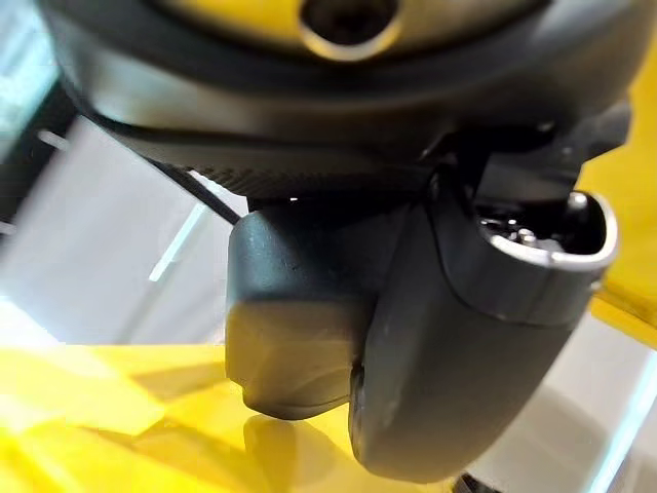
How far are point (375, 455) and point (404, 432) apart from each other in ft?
0.04

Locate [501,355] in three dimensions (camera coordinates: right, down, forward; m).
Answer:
(0.031, 0.019, 0.060)

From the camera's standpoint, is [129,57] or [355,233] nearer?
[129,57]

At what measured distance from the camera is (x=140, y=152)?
0.06 meters

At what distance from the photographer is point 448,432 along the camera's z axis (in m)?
0.08

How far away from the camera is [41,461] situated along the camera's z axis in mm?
125

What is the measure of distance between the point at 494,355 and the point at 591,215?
0.03 m

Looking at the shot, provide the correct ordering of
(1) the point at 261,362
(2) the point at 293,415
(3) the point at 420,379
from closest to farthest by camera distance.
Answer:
(3) the point at 420,379 < (1) the point at 261,362 < (2) the point at 293,415

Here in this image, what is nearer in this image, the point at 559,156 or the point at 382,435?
the point at 559,156

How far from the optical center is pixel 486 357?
61 mm

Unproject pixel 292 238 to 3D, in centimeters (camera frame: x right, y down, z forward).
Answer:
(-1.3, -0.6, 8.5)

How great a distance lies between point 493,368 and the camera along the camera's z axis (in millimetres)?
62

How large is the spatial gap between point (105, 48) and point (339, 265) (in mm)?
59

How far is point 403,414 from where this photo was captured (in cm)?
7.4

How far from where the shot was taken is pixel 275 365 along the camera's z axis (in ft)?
0.32

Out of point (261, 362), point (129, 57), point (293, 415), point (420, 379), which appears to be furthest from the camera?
point (293, 415)

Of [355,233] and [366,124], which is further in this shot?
[355,233]

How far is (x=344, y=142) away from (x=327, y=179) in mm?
17

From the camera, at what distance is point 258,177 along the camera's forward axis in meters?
0.07

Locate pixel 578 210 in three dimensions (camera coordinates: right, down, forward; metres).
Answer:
(0.048, -0.010, 0.061)

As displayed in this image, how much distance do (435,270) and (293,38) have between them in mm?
43

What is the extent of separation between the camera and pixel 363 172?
0.201 feet
